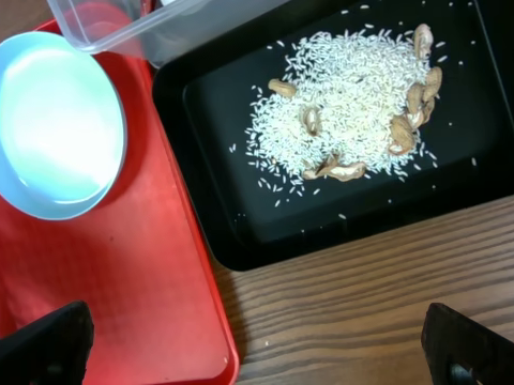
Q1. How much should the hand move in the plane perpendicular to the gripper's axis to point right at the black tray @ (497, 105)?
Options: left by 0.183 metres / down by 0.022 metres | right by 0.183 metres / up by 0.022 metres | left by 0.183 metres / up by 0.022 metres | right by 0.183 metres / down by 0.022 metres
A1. right by 0.183 metres / up by 0.022 metres

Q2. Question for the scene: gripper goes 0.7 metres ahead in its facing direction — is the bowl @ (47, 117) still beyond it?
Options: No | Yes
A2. No

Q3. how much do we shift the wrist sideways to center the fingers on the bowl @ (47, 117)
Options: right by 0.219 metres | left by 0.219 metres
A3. left by 0.219 metres

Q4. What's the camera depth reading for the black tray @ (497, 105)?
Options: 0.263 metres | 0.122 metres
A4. 0.263 metres

